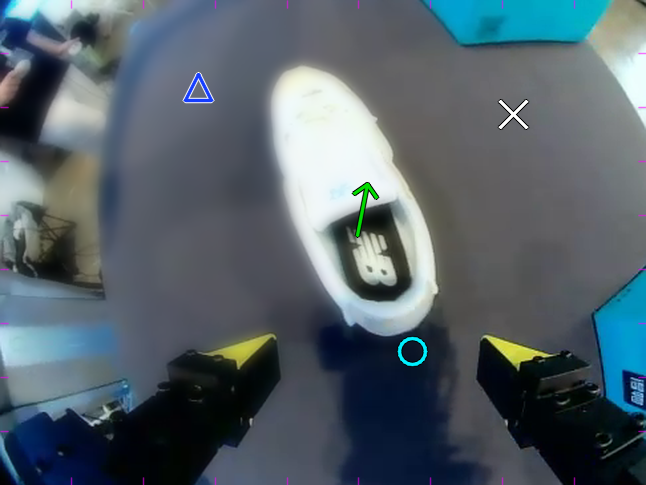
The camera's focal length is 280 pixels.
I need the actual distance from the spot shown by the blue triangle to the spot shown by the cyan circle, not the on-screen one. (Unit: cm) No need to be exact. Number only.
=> 47
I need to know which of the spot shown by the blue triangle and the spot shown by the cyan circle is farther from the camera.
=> spot shown by the blue triangle
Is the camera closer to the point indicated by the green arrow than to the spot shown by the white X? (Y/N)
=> Y
